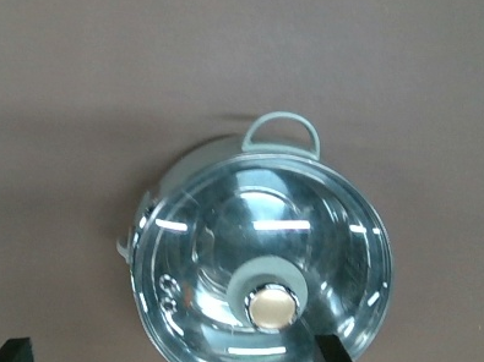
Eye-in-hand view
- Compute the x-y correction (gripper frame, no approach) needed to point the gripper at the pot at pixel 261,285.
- right: 2.3in and down: 2.4in
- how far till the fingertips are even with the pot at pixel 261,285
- 8.7in
